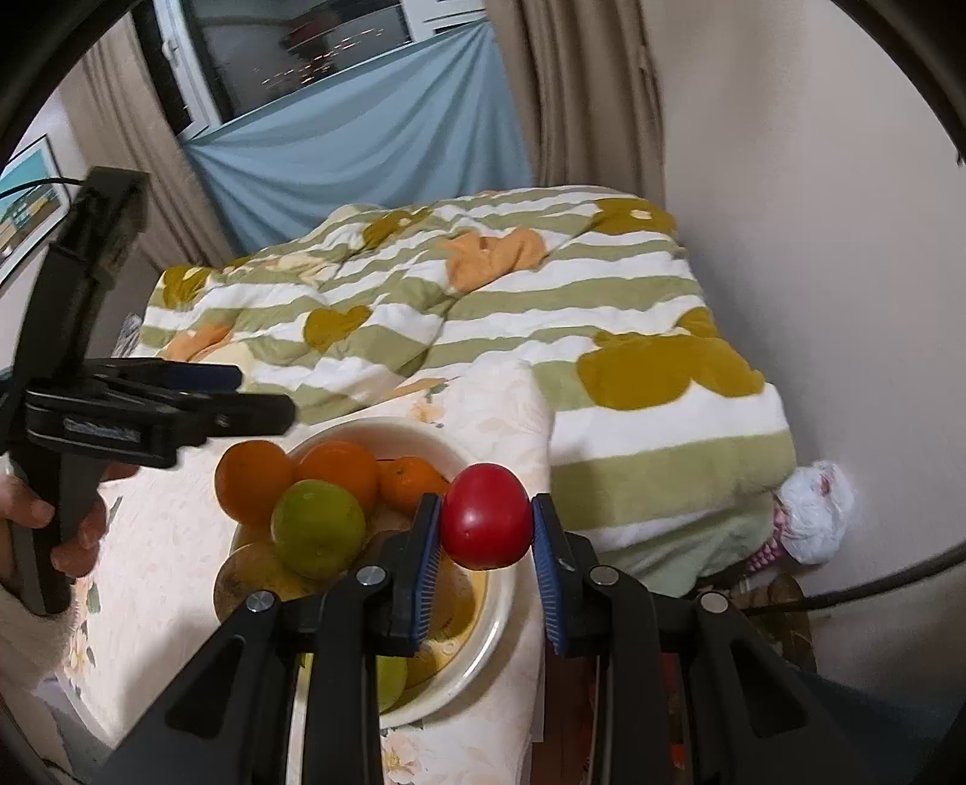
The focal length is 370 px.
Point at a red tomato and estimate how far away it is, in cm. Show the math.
Pixel: (488, 516)
Endpoints: (441, 516), (532, 516)
Size in pixels = 532 − 441 = 91 px
Physical size ≈ 2.8 cm
Distance from the camera = focal length × physical size / size in pixels = 370 × 2.8 / 91 = 11.4 cm
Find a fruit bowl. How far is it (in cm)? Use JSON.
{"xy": [454, 658], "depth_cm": 16.9}
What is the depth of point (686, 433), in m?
0.34
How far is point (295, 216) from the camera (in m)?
1.26
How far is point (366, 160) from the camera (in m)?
1.11
